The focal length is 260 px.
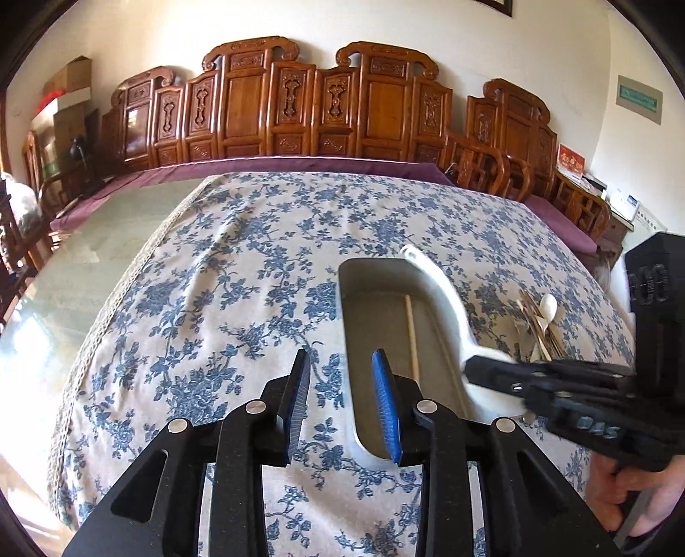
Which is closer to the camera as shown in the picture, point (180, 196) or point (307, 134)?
point (180, 196)

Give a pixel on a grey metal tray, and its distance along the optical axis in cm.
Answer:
(355, 308), 30.6 cm

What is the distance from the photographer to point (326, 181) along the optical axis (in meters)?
0.605

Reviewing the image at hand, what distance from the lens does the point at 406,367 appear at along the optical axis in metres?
0.255

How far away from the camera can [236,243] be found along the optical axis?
0.386 metres

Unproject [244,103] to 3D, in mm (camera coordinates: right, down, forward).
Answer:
(-490, -941, 1005)

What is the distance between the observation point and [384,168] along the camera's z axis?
106.8 centimetres

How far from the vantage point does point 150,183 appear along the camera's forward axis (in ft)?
2.985

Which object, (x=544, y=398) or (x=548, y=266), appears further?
(x=548, y=266)

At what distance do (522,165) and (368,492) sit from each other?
1.074 metres

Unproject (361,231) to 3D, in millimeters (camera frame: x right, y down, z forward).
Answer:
(33, -102, 438)

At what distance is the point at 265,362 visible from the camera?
0.811 feet

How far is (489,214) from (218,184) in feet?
2.251

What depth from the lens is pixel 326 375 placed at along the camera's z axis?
0.797 ft

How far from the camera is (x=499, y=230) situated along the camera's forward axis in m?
0.517

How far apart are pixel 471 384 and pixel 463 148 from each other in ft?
4.024

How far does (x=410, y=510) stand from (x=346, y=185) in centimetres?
61.6

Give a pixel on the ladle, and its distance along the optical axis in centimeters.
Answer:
[445,291], 27.1 centimeters

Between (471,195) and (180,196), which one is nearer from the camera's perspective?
(180,196)
